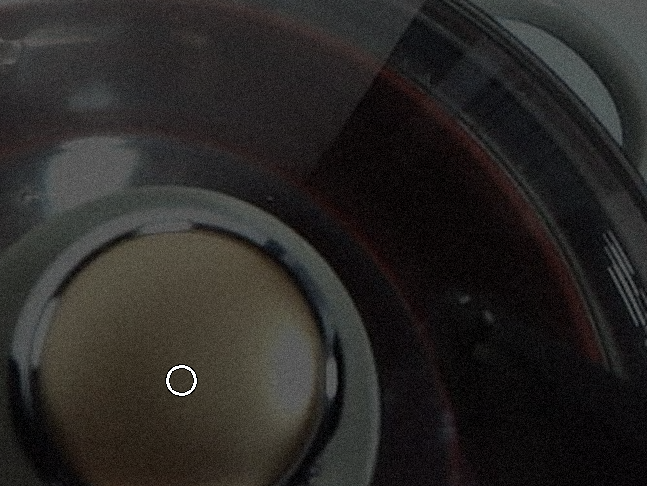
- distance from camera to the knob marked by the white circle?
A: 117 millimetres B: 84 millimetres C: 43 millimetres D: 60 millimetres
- A
